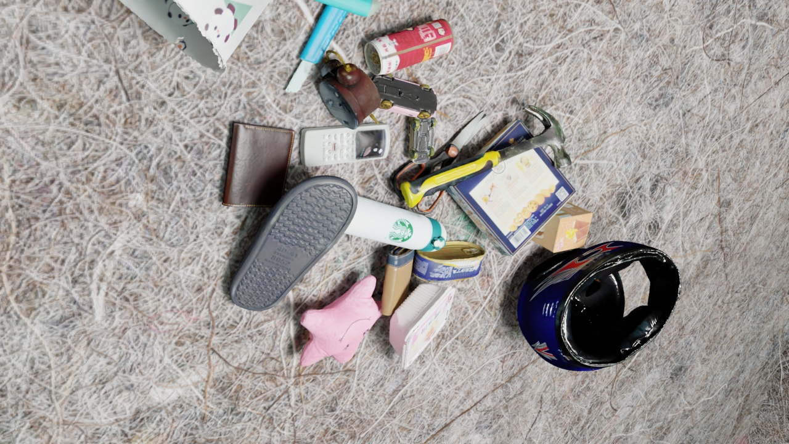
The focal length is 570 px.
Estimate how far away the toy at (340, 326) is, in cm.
99.2
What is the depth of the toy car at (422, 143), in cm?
94.0
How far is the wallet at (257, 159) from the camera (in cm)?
82.2
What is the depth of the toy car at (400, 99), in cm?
88.5
